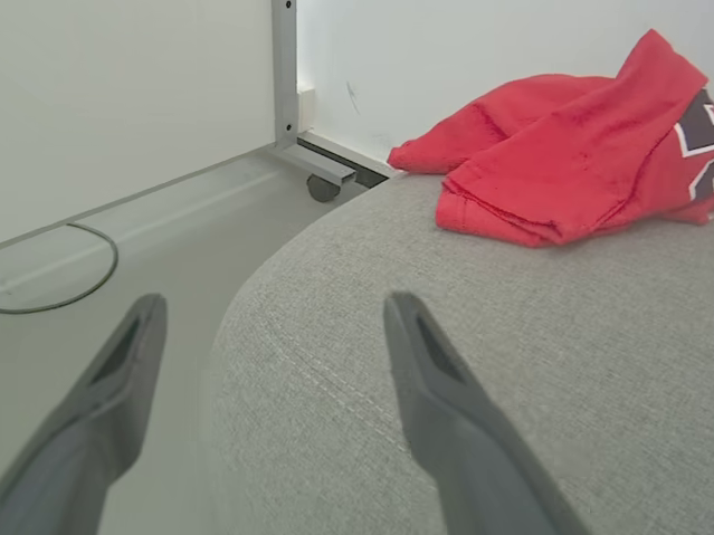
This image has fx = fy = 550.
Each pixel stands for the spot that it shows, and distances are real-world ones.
Q1. So how far is the point at (344, 413) from the point at (193, 302)? No need to be exact.
A1. Roughly 559 mm in a straight line.

Q2. Could you figure out which of the point at (193, 302) and the point at (420, 361) is farther away?
A2. The more distant is the point at (193, 302).

Q3. Please compare the point at (475, 182) and the point at (344, 413) and say which is nearer to the camera.
A3. The point at (344, 413) is closer.

Q4. How far does the camera sit from the point at (9, 343)? No need to be exact.
A4. It's about 660 mm away.

Q5. How far is the point at (420, 361) away from the point at (9, 343)? No need to be exact.
A5. Roughly 750 mm.

Q6. Estimate how far from the lens the point at (74, 72) is. No need to be exact.
A6. Looks like 682 mm.

